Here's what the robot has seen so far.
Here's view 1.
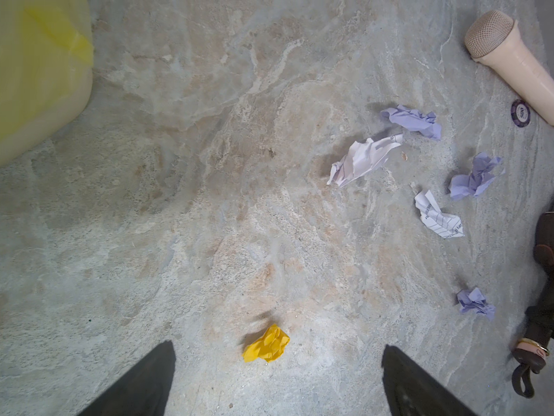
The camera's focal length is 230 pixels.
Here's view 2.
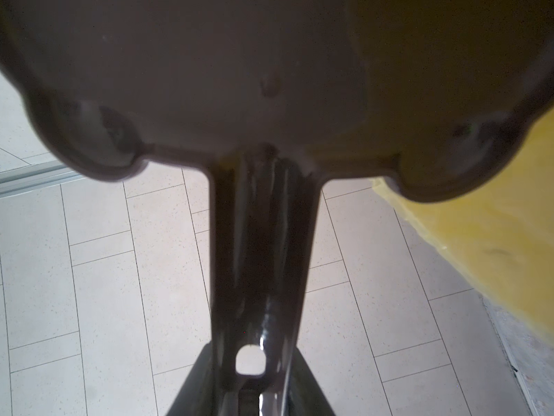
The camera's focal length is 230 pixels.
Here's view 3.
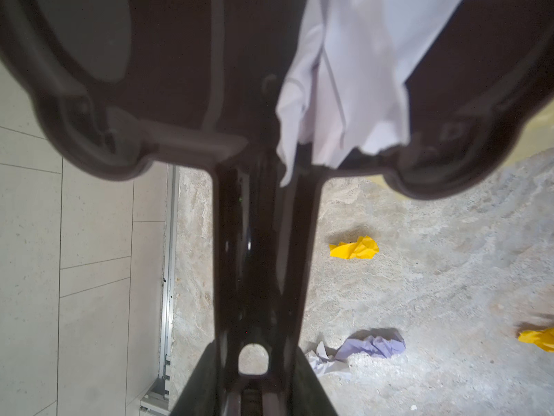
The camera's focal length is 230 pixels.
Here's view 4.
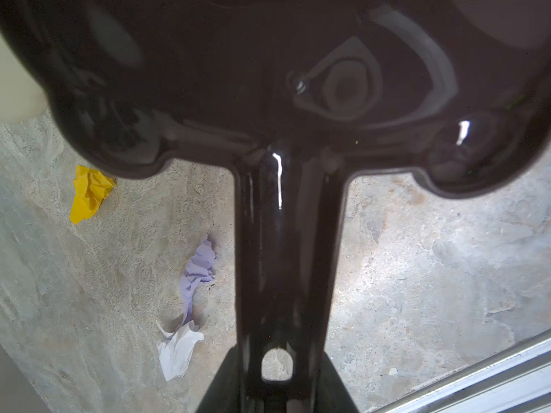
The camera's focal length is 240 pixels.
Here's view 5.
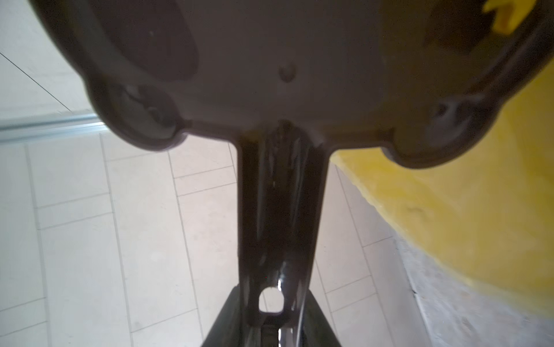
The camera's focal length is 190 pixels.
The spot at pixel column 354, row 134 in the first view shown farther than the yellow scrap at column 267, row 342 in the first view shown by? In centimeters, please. Around 7.2 centimetres, I think.
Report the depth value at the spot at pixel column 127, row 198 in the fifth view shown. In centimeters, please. It's roughly 39.1 centimetres from the lens.
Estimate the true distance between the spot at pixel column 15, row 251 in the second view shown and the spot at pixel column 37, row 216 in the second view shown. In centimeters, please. Close to 7.3 centimetres.
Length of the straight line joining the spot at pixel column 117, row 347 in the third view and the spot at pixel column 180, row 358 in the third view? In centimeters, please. My estimate is 11.5 centimetres.
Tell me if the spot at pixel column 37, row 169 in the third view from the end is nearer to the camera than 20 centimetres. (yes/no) No.
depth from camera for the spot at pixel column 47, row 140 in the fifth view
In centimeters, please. It's about 38.7 centimetres away.
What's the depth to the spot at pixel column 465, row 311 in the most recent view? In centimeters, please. 31.3 centimetres or so.
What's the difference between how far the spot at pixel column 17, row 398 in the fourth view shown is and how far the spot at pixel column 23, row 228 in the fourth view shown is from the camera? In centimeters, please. 6.1 centimetres, approximately.
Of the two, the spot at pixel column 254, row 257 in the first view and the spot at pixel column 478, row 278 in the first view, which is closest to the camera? The closer one is the spot at pixel column 254, row 257 in the first view.
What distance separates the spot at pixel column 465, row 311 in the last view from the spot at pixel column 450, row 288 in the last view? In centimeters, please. They're about 3.2 centimetres apart.
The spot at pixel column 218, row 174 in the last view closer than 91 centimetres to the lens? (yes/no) Yes.
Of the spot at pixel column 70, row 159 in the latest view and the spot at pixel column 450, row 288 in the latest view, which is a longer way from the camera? The spot at pixel column 70, row 159 in the latest view, I'd say.
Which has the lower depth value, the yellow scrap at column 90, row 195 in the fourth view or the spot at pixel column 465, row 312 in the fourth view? Should be the spot at pixel column 465, row 312 in the fourth view.
